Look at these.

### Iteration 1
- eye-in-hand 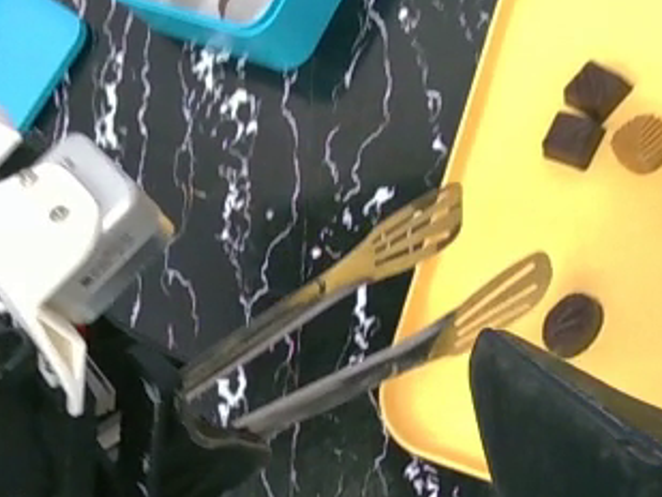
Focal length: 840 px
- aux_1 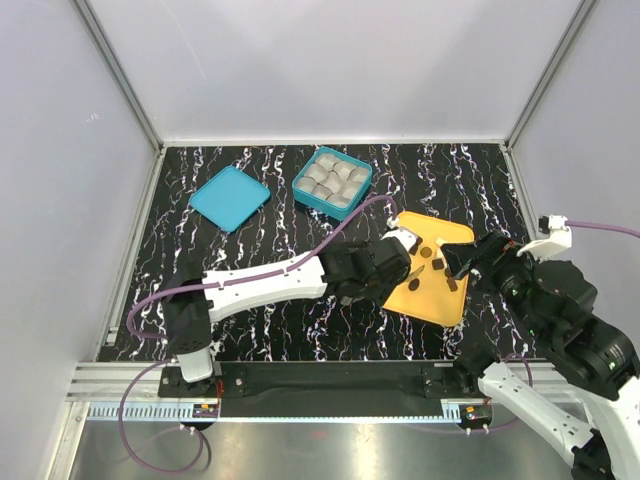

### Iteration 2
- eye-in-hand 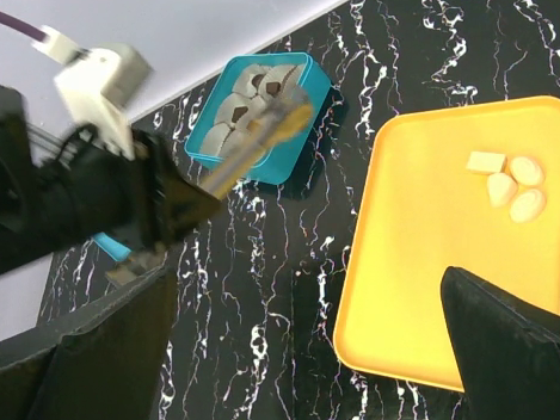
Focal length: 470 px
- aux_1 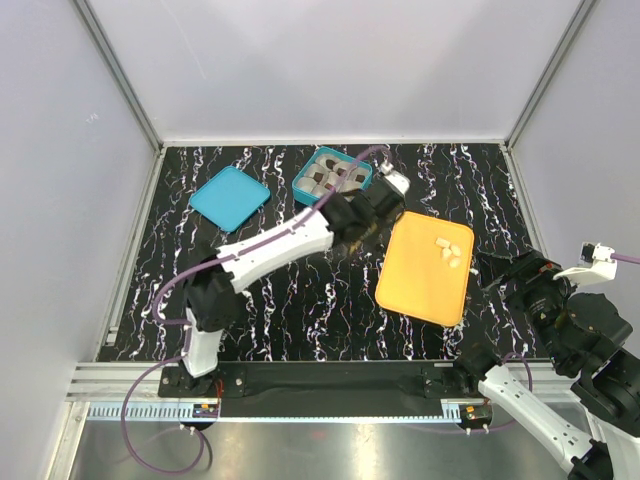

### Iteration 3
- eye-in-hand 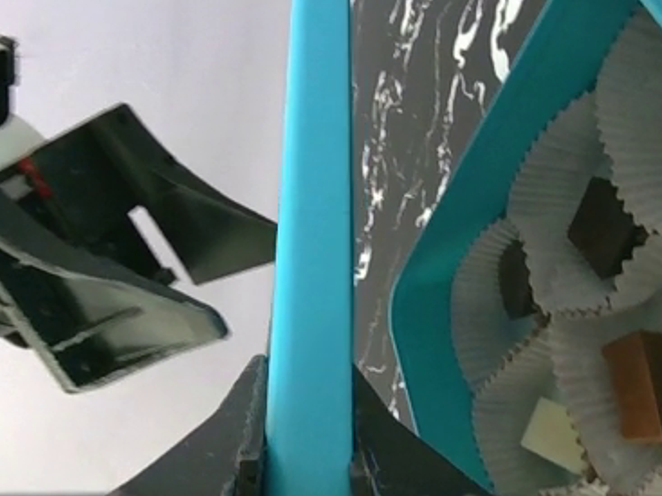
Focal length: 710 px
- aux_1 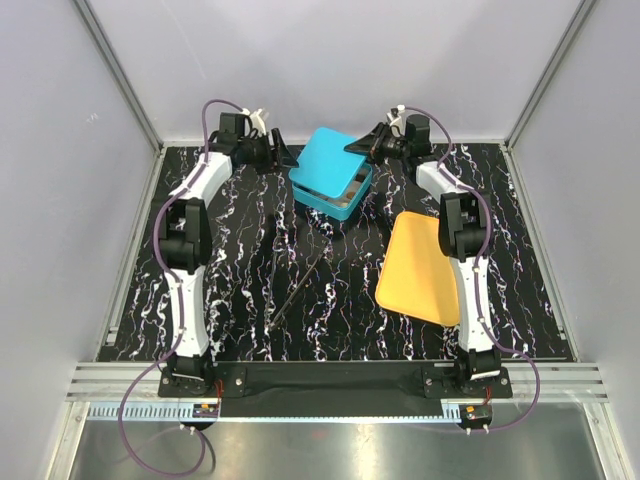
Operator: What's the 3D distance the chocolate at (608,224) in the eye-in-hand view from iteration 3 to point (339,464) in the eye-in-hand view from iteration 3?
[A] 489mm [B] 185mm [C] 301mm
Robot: [B]
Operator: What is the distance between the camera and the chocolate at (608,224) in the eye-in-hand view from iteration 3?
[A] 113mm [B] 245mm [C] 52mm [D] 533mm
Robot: [B]
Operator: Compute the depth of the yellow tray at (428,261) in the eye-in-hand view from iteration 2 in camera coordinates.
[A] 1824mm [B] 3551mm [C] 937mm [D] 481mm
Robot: [D]
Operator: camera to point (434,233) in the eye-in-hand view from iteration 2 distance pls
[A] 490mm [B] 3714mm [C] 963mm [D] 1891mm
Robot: [A]
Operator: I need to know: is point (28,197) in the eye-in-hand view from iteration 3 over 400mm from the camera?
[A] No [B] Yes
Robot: [A]
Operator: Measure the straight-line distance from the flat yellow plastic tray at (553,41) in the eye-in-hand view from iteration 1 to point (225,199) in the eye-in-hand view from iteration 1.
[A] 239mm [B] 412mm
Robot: [A]
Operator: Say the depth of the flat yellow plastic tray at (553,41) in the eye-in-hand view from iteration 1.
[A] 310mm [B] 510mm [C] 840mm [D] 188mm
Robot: [B]
